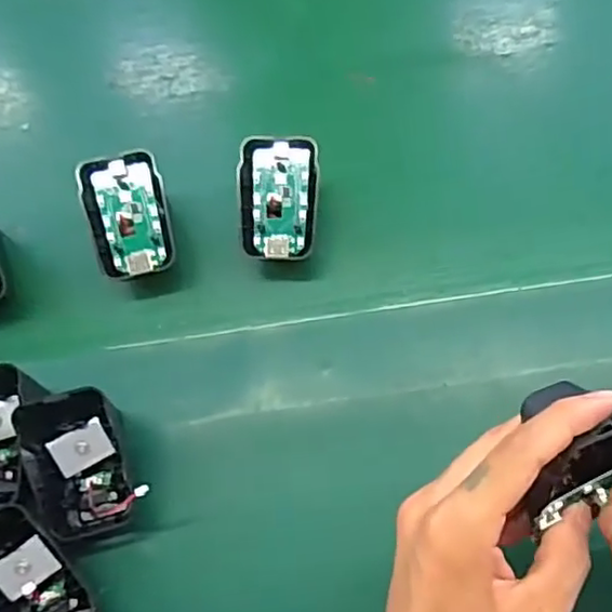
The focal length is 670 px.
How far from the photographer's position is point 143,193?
0.41 meters

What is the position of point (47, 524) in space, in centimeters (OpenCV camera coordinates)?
(-11.8, 10.7, 33.5)

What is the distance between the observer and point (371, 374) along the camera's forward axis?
0.36 meters

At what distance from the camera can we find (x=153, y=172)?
0.41 metres

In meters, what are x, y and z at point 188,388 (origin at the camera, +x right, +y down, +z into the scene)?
(-0.058, 0.048, 0.375)

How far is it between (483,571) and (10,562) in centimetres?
23.3

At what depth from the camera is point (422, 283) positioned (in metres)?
0.39

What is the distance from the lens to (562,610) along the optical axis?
0.23m

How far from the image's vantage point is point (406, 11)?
0.64 meters

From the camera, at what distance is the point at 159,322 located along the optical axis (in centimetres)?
40.9

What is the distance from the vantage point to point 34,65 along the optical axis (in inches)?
20.66

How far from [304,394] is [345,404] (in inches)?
0.91

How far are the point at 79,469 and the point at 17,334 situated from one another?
4.20 inches

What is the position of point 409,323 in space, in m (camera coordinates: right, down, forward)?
(0.061, 0.012, 0.369)

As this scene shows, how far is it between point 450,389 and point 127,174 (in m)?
0.22

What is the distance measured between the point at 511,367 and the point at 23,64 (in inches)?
15.64

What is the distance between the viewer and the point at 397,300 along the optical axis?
383mm
